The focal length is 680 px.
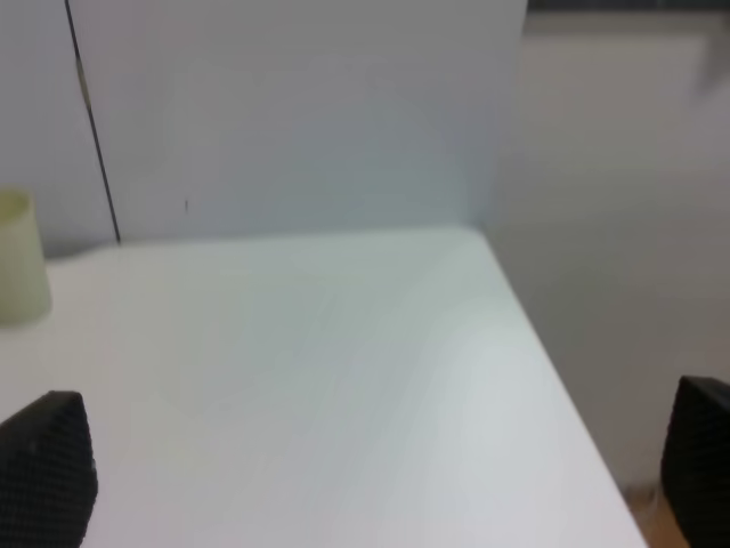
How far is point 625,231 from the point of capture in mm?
863

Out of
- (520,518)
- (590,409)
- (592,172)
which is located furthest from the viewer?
(590,409)

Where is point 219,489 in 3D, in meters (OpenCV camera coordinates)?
(-0.097, 0.143, 0.470)

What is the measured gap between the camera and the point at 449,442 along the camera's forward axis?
1.699 ft

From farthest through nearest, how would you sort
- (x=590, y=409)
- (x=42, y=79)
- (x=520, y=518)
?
(x=590, y=409)
(x=42, y=79)
(x=520, y=518)

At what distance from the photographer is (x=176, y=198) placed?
0.70 meters

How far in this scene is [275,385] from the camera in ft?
1.82

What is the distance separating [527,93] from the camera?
28.57 inches

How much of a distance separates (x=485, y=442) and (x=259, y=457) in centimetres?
16.9

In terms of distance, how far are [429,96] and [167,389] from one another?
36.8cm

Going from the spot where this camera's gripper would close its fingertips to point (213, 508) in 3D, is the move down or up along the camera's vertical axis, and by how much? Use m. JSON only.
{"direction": "down", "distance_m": 0.121}

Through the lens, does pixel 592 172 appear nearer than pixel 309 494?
No

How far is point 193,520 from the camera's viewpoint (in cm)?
44.9

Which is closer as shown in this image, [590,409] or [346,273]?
[346,273]

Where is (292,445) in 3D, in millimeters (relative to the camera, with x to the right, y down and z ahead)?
(-51, 122, 505)

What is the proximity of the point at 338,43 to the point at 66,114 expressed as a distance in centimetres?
25.6

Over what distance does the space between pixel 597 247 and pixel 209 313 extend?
505 mm

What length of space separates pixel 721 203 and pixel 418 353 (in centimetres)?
50.0

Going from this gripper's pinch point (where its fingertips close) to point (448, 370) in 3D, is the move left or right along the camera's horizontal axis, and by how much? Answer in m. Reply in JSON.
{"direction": "right", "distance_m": 0.069}

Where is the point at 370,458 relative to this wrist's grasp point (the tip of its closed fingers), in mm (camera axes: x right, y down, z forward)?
(1, 100, 380)

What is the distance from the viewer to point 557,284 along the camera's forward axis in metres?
0.90

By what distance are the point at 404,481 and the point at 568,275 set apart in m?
0.49

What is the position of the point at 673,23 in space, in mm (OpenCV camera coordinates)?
(318, -261, 710)

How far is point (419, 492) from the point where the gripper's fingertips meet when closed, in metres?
0.38

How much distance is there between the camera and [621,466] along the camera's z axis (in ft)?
3.83

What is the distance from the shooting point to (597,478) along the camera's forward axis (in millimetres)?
499

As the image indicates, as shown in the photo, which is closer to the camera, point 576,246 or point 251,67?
point 251,67
